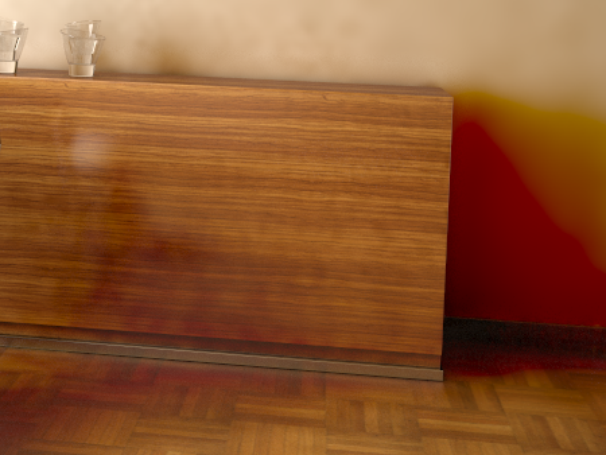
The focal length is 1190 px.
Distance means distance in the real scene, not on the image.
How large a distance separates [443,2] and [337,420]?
151cm

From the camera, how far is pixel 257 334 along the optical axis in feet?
12.9

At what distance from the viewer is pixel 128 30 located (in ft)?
13.7

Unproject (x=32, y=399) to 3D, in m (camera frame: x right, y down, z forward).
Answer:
(-0.78, 0.50, 3.50)

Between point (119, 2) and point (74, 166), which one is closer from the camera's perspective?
point (74, 166)

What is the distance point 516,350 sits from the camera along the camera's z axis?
4.34 meters

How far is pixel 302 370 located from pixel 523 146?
1098 mm

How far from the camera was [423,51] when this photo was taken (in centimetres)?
418

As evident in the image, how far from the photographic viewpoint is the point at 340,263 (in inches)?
152

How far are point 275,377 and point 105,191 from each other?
0.79m

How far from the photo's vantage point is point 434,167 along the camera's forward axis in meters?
3.81

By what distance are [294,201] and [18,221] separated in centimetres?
91

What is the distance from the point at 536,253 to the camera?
14.1 feet

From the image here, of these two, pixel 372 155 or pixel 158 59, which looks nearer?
pixel 372 155

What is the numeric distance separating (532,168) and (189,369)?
137 centimetres

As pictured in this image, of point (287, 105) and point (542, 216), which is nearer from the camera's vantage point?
point (287, 105)

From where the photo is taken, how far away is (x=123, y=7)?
4169 mm

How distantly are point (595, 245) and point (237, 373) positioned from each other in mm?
1338

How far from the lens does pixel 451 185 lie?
4.26 meters

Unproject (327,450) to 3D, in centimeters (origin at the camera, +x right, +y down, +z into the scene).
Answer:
(6, 58, 330)

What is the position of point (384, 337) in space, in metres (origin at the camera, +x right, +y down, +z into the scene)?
(0.25, 0.34, 3.91)
